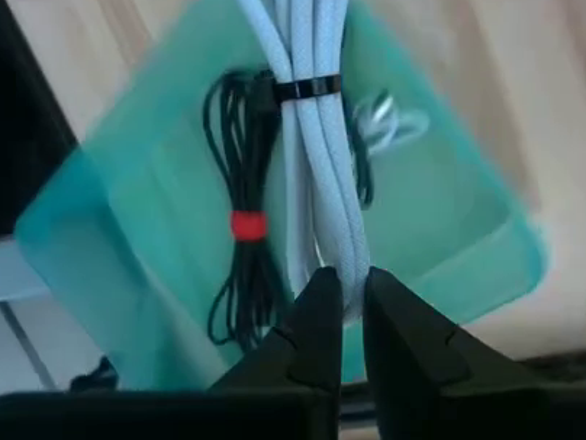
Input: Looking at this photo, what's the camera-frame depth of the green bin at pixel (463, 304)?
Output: The depth is 26.8 centimeters.
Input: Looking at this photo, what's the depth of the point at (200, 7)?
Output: The depth is 27.6 centimeters.
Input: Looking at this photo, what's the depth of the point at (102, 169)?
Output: The depth is 32.8 centimeters.
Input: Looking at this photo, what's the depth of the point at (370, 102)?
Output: The depth is 25.1 centimeters.
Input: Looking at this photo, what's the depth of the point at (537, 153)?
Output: The depth is 22.8 centimeters.
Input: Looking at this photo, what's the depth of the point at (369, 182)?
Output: The depth is 26.6 centimeters.
